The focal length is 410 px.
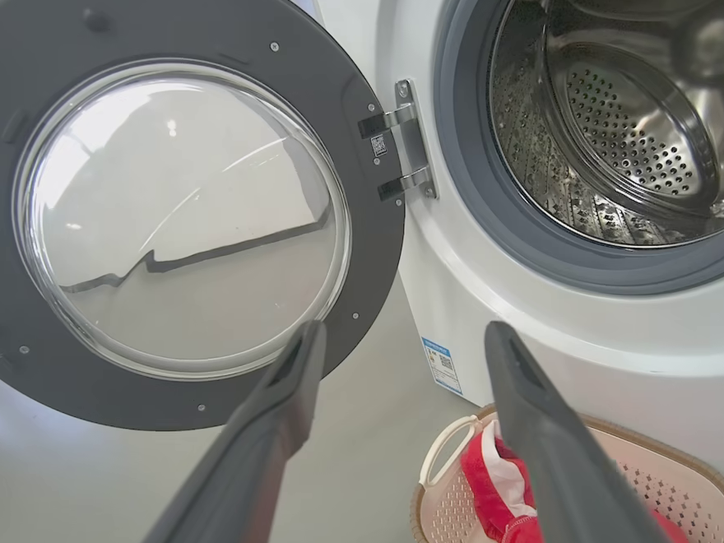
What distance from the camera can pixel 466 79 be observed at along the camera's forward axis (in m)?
0.39

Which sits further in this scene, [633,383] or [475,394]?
[475,394]

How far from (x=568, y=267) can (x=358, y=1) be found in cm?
33.3

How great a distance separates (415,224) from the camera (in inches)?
19.75

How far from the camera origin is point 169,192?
0.36 metres

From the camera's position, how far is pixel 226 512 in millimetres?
58

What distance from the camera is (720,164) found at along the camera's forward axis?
47.2 cm

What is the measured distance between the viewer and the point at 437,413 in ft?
2.15

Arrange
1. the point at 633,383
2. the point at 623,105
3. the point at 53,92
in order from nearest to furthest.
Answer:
the point at 53,92 < the point at 633,383 < the point at 623,105

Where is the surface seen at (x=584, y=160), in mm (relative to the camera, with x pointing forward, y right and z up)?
(589, 345, 170)

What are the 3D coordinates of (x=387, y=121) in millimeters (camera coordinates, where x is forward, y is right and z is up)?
(423, 29, 159)

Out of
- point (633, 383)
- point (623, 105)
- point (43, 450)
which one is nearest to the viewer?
point (633, 383)

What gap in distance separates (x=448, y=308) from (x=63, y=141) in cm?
44.2

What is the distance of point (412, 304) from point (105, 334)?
388 mm

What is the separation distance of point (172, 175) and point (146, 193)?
0.03 m

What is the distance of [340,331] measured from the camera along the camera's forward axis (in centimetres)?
46.6

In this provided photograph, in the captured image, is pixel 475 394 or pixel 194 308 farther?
pixel 475 394

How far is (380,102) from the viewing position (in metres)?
0.44

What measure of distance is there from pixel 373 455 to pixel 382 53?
0.56 m

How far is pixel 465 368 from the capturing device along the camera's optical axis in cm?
58.7

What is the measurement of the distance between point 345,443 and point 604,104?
25.57 inches

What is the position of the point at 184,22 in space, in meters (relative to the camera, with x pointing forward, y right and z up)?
(0.325, -0.142, 0.200)

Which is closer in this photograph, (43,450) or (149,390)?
(149,390)
